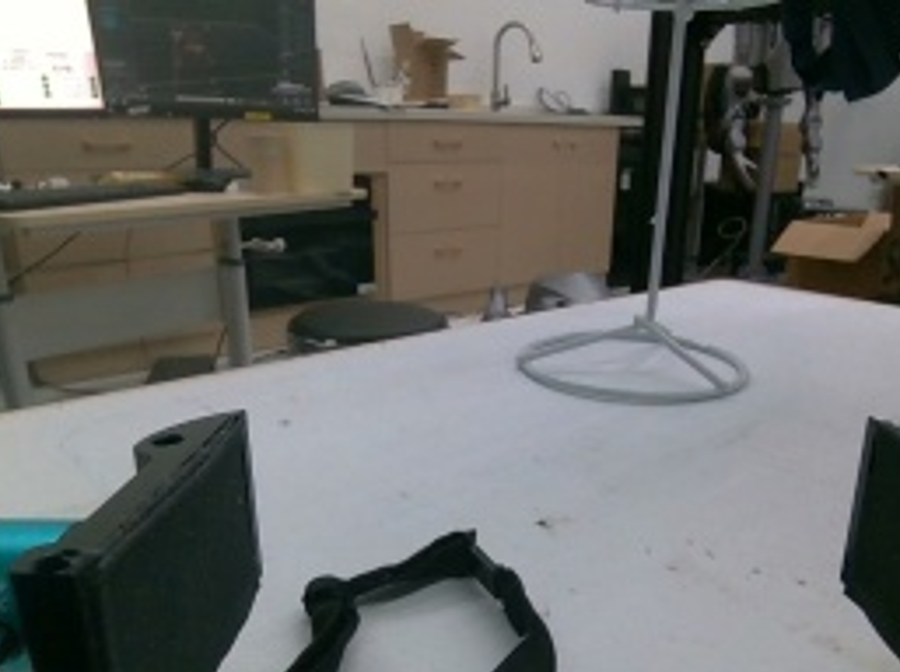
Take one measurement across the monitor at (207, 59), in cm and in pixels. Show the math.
Real size ≈ 49.5 cm
Opposite edges: (99, 59), (316, 59)
Size in the image = 316 − 99 = 217 px
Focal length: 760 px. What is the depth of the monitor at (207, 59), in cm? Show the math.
Distance from the camera = focal length × real size / size in the image = 760 × 49.5 / 217 = 173.4 cm
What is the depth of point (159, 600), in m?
0.074
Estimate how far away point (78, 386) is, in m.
2.387
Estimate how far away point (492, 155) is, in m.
3.095
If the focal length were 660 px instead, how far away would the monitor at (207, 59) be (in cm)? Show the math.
Distance from the camera = focal length × real size / size in the image = 660 × 49.5 / 217 = 150.6 cm
